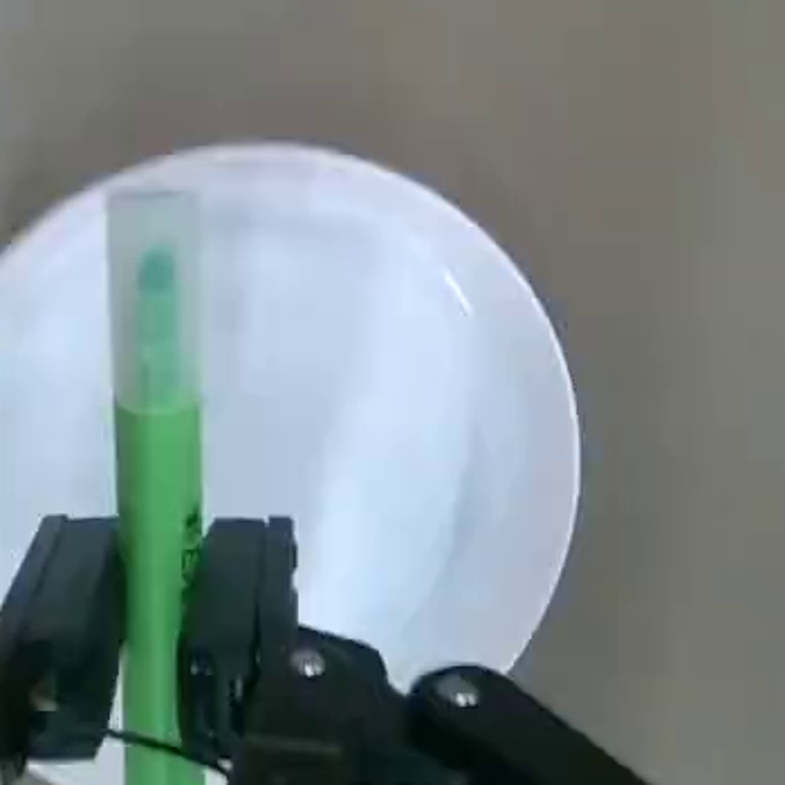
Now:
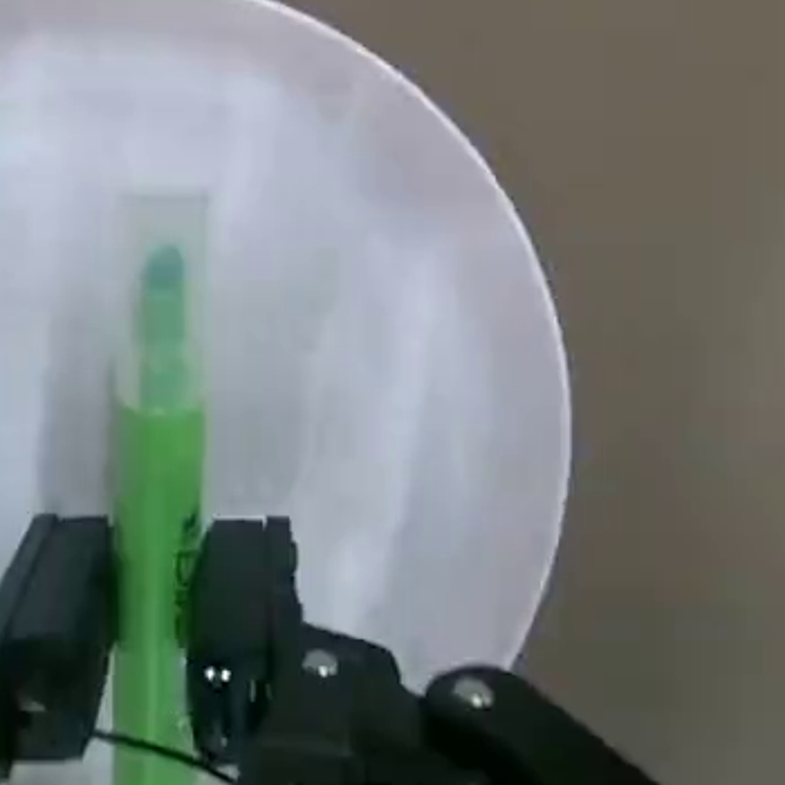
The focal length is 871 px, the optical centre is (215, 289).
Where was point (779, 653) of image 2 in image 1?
[744, 631]
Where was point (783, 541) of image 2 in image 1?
[749, 545]
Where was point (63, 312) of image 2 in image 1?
[216, 376]
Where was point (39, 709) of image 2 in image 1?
on the gripper
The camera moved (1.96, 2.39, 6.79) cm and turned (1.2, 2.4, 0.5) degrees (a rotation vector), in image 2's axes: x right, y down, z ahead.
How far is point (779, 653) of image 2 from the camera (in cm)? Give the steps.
In image 1: (744, 631)
Lens distortion: small
With the camera's turn undone = (744, 631) rotated by (-1.2, -2.4, -0.5) degrees = (702, 639)
Disparity in x = 702 - 779 = -77 px
Pixels from centre = 702 - 215 = 487 px
Depth = (focal length * move right - pixels from centre * move ahead) / disparity = (871 * 1.96 - 487 * 6.79) / (-77) = (1707.16 - 3306.73) / (-77) = -1599.57 / (-77) = 20.8 cm
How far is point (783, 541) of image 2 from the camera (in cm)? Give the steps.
In image 1: (749, 545)
Lens distortion: small
With the camera's turn undone = (749, 545) rotated by (-1.2, -2.4, -0.5) degrees = (705, 554)
Disparity in x = 705 - 783 = -78 px
Pixels from centre = 705 - 215 = 490 px
Depth = (focal length * move right - pixels from centre * move ahead) / disparity = (871 * 1.96 - 490 * 6.79) / (-78) = (1707.16 - 3327.1) / (-78) = -1619.94 / (-78) = 20.8 cm
